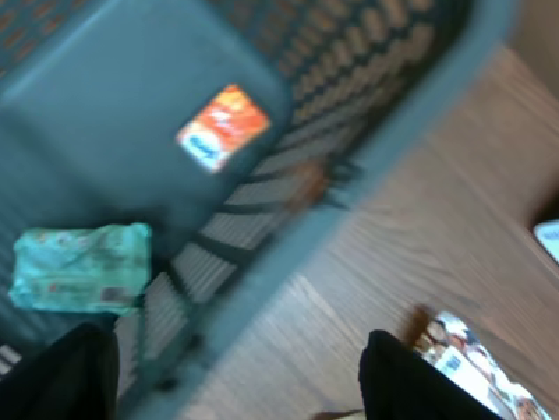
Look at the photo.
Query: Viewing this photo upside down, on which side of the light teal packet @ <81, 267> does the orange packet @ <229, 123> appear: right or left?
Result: left
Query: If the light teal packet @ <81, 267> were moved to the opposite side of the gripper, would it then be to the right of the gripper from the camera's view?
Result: yes
